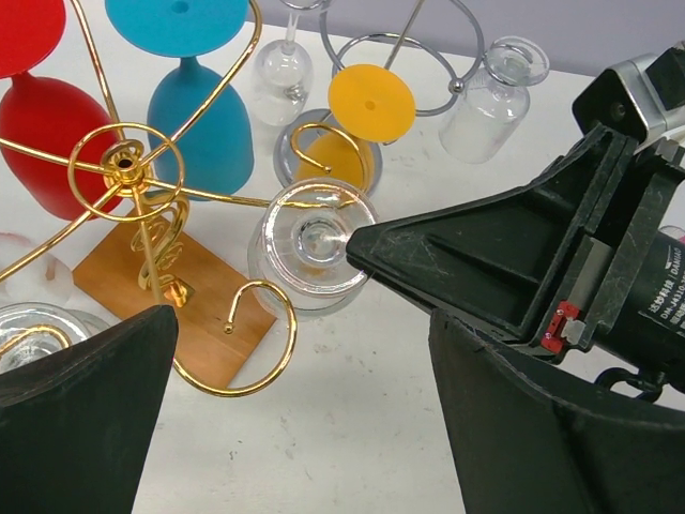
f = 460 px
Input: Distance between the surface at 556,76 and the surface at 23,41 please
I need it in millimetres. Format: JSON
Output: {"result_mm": 799}
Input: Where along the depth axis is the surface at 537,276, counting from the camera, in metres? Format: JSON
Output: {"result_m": 0.19}
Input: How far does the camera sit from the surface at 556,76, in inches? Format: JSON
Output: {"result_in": 31}
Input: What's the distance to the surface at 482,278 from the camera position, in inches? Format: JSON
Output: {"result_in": 8}
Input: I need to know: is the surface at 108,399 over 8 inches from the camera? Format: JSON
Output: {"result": false}
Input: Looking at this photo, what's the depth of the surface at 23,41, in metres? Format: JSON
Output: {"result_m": 0.21}
